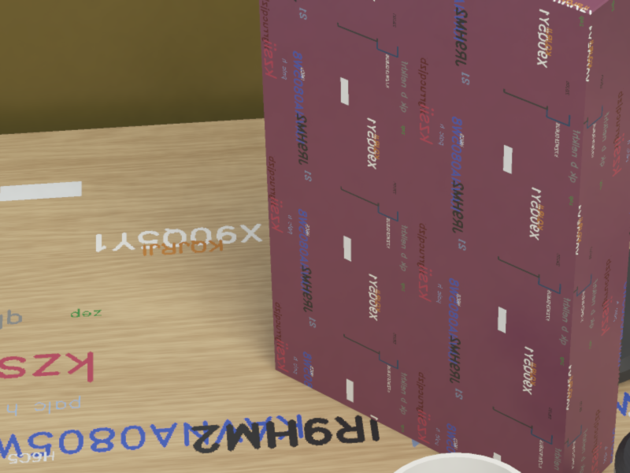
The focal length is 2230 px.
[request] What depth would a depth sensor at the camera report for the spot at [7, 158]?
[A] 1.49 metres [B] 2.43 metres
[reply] [A] 1.49 metres
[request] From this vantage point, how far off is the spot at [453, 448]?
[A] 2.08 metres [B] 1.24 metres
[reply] [B] 1.24 metres
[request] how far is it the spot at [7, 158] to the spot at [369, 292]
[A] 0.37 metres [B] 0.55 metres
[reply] [A] 0.37 metres
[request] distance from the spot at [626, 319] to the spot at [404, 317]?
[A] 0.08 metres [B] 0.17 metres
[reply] [B] 0.17 metres
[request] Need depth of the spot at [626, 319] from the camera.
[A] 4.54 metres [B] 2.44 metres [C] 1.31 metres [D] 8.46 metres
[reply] [C] 1.31 metres
